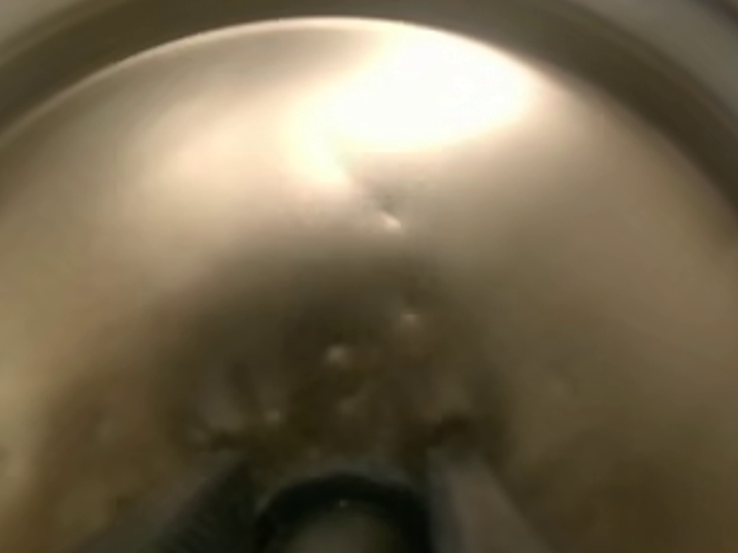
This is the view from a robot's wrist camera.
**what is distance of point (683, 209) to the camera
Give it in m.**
0.137 metres

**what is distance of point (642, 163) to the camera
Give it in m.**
0.137 metres

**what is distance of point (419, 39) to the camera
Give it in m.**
0.139 metres

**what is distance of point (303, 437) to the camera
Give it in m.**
0.142 metres

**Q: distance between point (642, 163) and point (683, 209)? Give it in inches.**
0.3 inches

